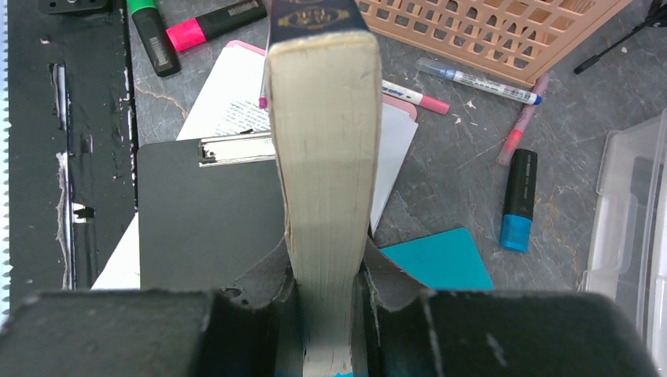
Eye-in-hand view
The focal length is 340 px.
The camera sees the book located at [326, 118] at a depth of 5 cm.
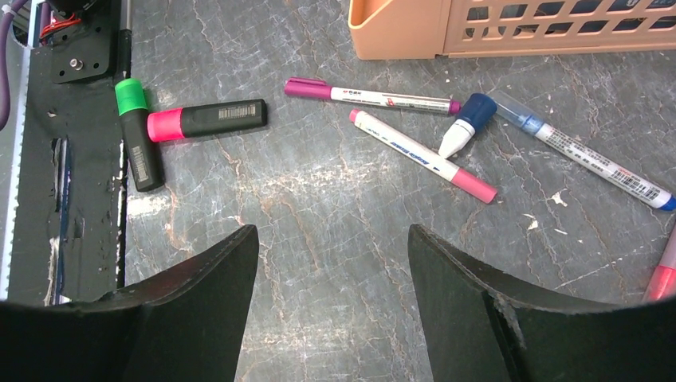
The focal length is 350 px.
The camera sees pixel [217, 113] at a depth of 29 cm.
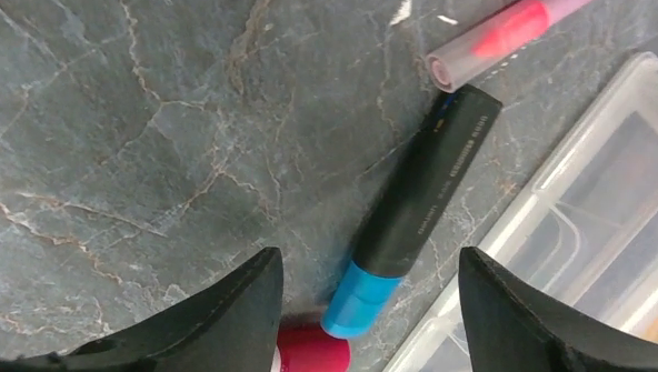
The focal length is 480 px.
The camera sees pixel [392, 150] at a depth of 16 cm.
